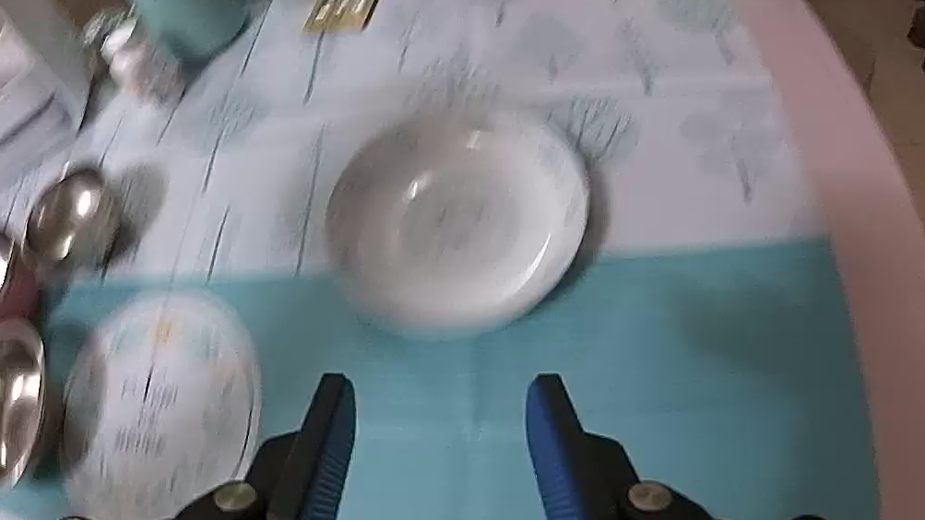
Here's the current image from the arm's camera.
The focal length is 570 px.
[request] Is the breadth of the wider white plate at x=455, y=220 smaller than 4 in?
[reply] no
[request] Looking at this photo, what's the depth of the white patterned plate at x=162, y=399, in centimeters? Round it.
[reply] about 37 cm
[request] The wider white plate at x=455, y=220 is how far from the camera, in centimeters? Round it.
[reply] about 39 cm
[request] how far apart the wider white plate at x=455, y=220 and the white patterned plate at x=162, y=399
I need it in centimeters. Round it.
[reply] about 25 cm
